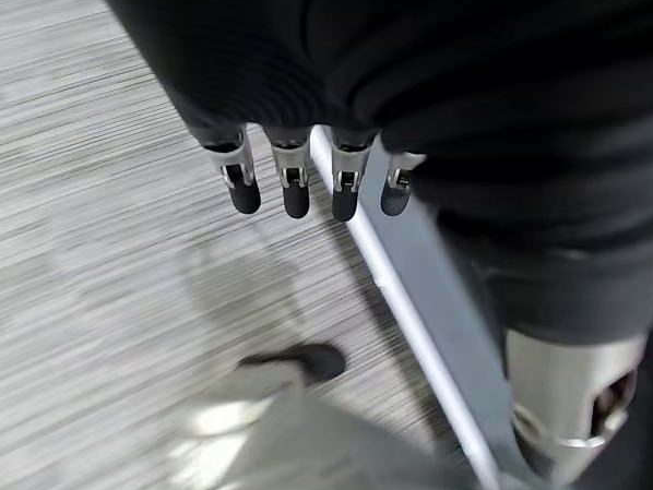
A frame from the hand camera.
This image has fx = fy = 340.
Input: Distance of the surface at (426, 140) from the lens? [cm]
Output: 6.6
Input: Find the real distance, not the image one, between the surface at (226, 278) and the surface at (535, 289). [cm]
Output: 59.4
Input: Range to the surface at (359, 164)? [cm]
Output: 16.3
Input: Let me know whether the surface at (222, 301) is farther from the camera than 80 centimeters. (Y/N)
Output: N.
Input: Need to know the nearer one: the surface at (58, 356) or the surface at (535, 289).
Output: surface at (535, 289)
Input: What depth does the camera see the surface at (354, 98) at? [cm]
Output: 7.0
